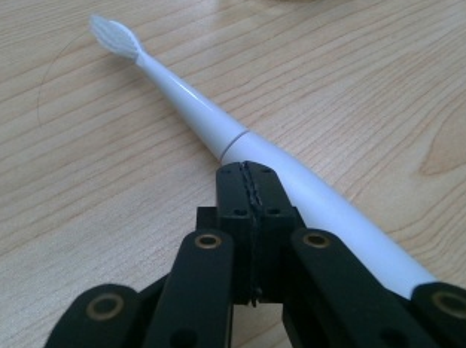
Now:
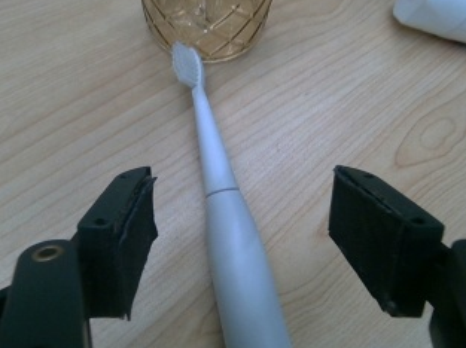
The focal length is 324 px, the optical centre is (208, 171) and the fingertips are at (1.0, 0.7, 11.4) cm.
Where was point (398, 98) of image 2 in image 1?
out of view
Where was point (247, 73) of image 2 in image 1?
[329, 13]
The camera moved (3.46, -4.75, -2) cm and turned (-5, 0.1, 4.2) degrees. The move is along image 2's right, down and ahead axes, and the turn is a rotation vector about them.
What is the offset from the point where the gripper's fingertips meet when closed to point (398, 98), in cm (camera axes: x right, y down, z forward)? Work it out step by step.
In image 1: out of view, so can't triangulate
Depth: about 18.0 cm
Right of the camera = (x - centre x) * depth / focal length = (398 - 208) * 18.0 / 324 = 10.6 cm
Down from the camera = (y - centre y) * depth / focal length = (98 - 171) * 18.0 / 324 = -4.1 cm
From the fingertips = (right, down, depth) - fingertips = (10.6, -4.1, 18.0) - (1.0, 0.7, 11.4) = (9.6, -4.8, 6.6) cm
Would the fingertips close on that exact spot? no
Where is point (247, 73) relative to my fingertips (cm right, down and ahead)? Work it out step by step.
In image 1: (329, 13)
Lens distortion: small
With the camera's turn undone = (329, 13) rotated by (5, -0.1, -4.2) degrees = (321, -33)
Disparity in y = -33 - 73 = -106 px
Pixels from centre = -33 - 171 = -204 px
Depth = (focal length * move down - pixels from centre * move ahead) / disparity = (324 * (-4.75) - (-204) * (-2)) / (-106) = (-1539 - 408) / (-106) = -1947 / (-106) = 18.4 cm
Right of the camera = (x - centre x) * depth / focal length = (247 - 208) * 18.4 / 324 = 2.2 cm
Down from the camera = (y - centre y) * depth / focal length = (73 - 171) * 18.4 / 324 = -5.6 cm
From the fingertips = (right, down, depth) - fingertips = (2.2, -5.6, 18.4) - (1.0, 0.7, 11.4) = (1.2, -6.3, 7.0) cm
Would the fingertips close on that exact spot? no
